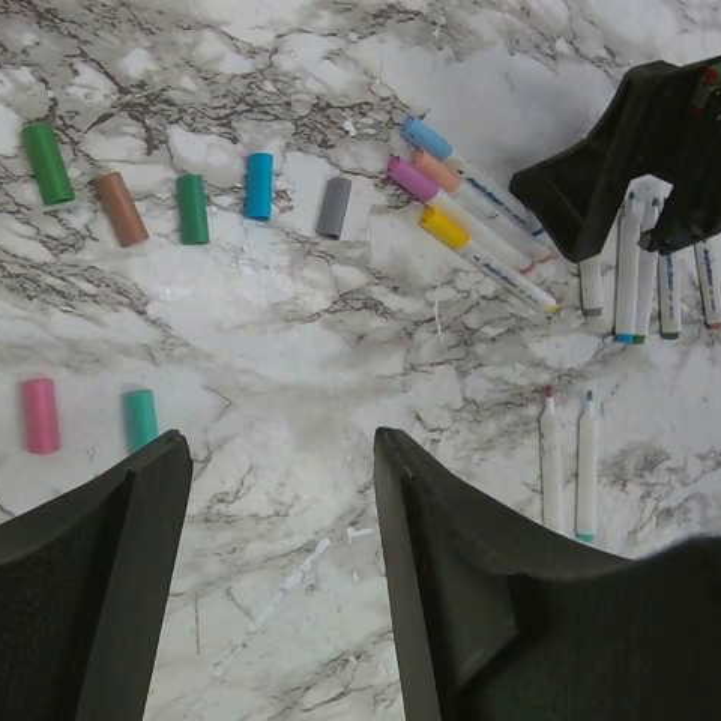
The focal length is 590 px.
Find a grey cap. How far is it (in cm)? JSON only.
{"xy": [338, 188], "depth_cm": 30.3}
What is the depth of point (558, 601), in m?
0.046
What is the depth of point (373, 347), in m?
0.332
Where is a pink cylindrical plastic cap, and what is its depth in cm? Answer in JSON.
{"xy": [38, 389], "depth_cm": 24.1}
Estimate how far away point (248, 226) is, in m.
0.288
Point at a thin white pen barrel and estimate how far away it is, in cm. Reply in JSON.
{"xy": [709, 278], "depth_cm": 49.1}
